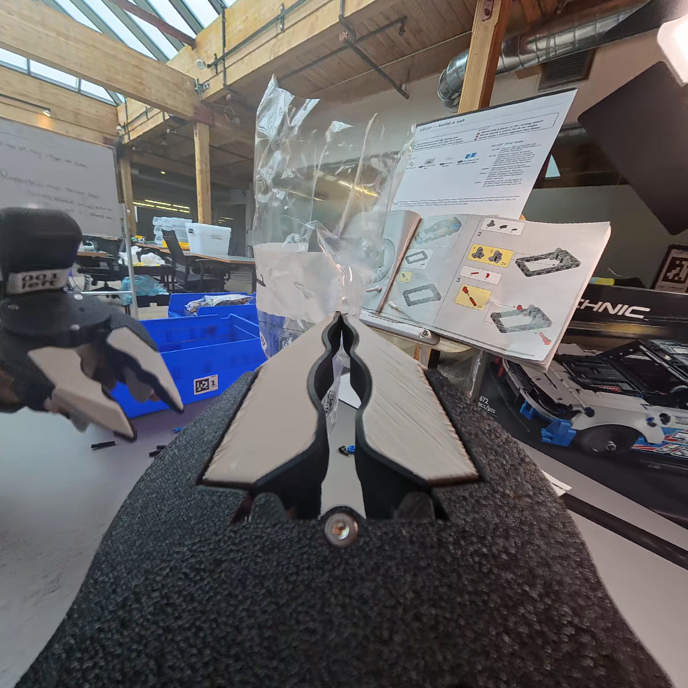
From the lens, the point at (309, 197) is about 147 mm away.
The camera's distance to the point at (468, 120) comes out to 547 mm.
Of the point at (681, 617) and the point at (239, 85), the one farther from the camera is the point at (239, 85).
